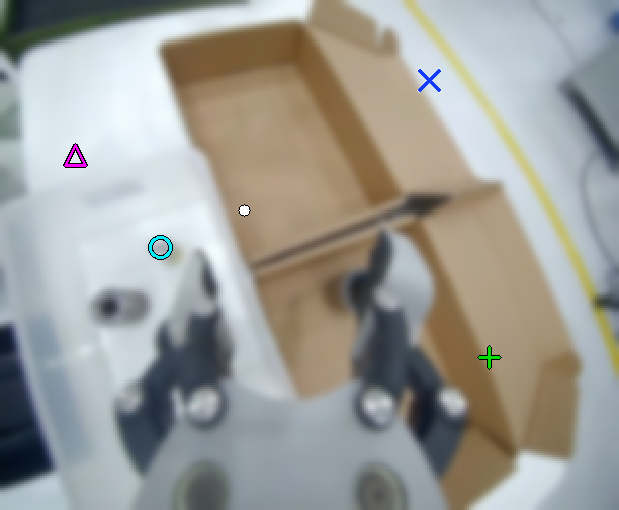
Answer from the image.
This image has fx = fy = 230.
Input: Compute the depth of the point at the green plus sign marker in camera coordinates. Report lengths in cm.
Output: 26.3
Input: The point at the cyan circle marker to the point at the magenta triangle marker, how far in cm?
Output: 21.4
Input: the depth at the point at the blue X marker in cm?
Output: 136.2
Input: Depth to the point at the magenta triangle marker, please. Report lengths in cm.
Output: 30.5
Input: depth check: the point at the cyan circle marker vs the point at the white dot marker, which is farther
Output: point at the white dot marker
